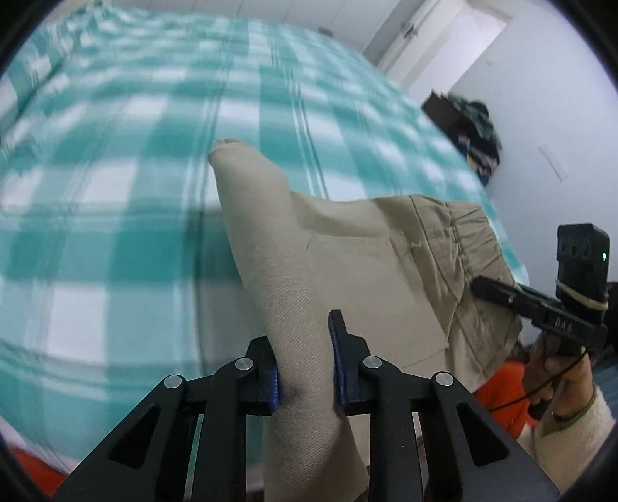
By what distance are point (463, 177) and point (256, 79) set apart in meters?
0.659

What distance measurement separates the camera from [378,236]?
0.769 ft

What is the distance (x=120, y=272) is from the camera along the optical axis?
17.9 centimetres

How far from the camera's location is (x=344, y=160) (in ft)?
1.285

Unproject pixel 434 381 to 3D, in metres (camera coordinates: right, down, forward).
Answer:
(0.045, 0.044, 0.065)

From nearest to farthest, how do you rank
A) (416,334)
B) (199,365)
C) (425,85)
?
1. (199,365)
2. (416,334)
3. (425,85)

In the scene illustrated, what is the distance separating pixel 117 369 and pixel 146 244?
0.127 m

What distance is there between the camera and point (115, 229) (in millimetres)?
194

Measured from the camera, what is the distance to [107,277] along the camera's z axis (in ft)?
0.559

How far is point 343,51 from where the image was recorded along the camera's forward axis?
0.973m

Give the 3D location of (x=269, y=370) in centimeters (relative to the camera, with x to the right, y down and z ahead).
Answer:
(-1.3, 4.3, 8.1)

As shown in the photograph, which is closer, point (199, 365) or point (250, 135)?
point (199, 365)

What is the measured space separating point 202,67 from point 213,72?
0.045 meters

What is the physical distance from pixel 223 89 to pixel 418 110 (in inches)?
33.78

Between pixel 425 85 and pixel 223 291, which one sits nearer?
pixel 223 291

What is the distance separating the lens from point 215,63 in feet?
1.376

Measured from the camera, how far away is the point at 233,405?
62 mm
